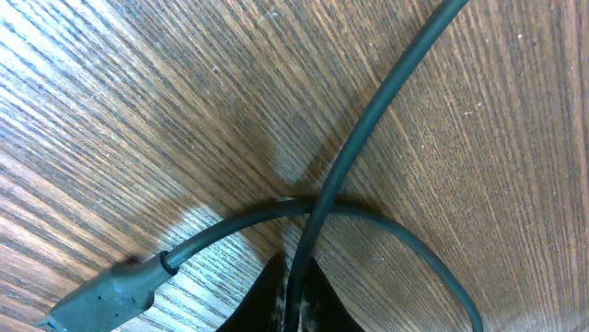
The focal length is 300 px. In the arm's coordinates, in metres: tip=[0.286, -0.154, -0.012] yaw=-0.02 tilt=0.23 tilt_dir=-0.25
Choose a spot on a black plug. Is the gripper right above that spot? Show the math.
Black plug: at (113, 298)
Where the gripper would land: (292, 272)
Offset right in the picture ≈ -0.050 m
Offset up in the picture ≈ 0.005 m (measured parallel to the ground, though from here the point appears below the landing spot)
Picture right, in the arm's axes = (cos(yaw), sin(yaw)) = (cos(-0.02), sin(-0.02)) = (1.000, -0.020)
Picture up, in the arm's axes = (-sin(yaw), cos(yaw)) = (0.020, 1.000)
Move = offset right × picture right + offset up × picture up = -0.050 × (1.000, -0.020) + 0.005 × (0.020, 1.000) = (-0.050, 0.006) m
Goal = tip + move = (0.286, -0.154) + (-0.050, 0.006) = (0.236, -0.148) m
Distance to move = √((-0.050)² + 0.006²) = 0.050 m
Lined up (within 0.02 m)? 0.050 ≥ 0.02, so no
